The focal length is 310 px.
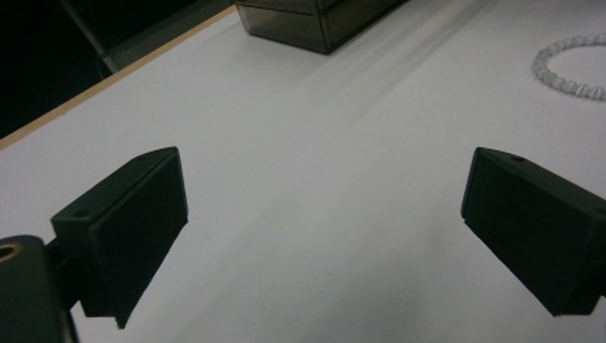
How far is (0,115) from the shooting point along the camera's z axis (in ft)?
4.308

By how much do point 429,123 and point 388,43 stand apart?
0.365 ft

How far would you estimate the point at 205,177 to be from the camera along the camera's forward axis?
206 millimetres

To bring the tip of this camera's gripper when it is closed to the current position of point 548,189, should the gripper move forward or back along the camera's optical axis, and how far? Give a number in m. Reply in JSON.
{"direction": "back", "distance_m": 0.046}

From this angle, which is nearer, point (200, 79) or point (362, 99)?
point (362, 99)

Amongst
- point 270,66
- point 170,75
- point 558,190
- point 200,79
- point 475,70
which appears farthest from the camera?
point 170,75

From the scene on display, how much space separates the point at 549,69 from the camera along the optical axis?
188mm

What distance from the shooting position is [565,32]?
208 millimetres

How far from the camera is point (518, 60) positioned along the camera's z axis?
201mm

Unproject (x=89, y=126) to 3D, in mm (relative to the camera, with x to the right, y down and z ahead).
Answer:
(-215, -46, 310)

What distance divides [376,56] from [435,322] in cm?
20.4

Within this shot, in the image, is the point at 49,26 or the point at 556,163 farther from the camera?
the point at 49,26

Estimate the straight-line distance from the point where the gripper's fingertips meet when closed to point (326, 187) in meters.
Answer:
0.060

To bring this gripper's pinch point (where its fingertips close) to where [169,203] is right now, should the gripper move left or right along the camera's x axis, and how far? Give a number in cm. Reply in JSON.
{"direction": "left", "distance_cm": 4.7}

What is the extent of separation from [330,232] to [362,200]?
0.023 metres

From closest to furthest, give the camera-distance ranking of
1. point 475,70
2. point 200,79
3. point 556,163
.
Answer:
point 556,163 → point 475,70 → point 200,79

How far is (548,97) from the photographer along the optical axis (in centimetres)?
17.2

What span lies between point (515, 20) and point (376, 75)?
0.114m

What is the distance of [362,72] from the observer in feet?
0.791

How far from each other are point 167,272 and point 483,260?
14.9cm

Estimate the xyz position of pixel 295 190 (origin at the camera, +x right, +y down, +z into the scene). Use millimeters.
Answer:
(-5, 11, 176)

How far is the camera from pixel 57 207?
228 millimetres

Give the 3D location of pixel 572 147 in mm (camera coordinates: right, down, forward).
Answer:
(128, -11, 147)

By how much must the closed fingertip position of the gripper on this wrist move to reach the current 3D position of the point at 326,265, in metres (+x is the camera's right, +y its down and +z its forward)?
(0.001, 0.040, 0.029)

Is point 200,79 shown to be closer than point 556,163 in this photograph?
No

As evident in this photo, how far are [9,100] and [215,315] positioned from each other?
173.1 cm

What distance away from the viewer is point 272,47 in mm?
319
